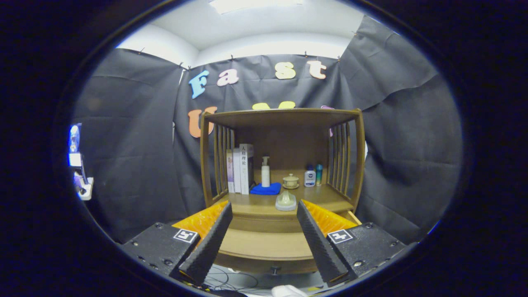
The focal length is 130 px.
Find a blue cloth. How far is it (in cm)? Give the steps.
Position in the image: (261, 191)
Edges: (251, 188), (280, 188)
Size in pixels = 280 − 251 = 29 px
Physical size ≈ 14.0 cm
Distance from the camera = focal length × physical size ÷ size in pixels = 130 × 14.0 ÷ 29 = 62.8 cm
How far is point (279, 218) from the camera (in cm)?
39.2
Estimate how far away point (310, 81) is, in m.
0.999
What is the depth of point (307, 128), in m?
0.715
